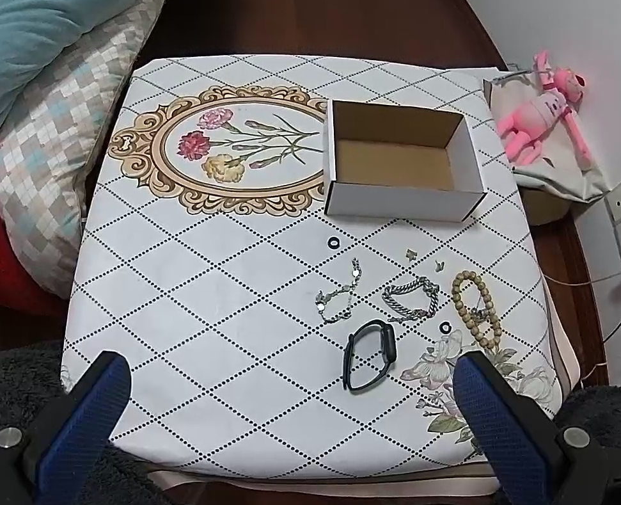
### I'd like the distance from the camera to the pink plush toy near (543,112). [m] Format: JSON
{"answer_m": 0.831}

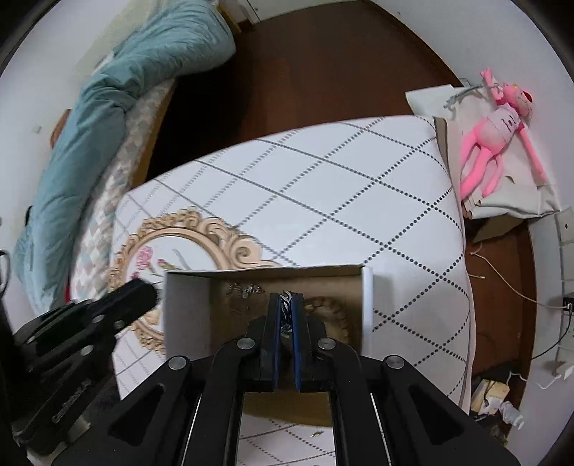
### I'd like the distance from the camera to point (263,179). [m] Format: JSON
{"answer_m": 0.250}

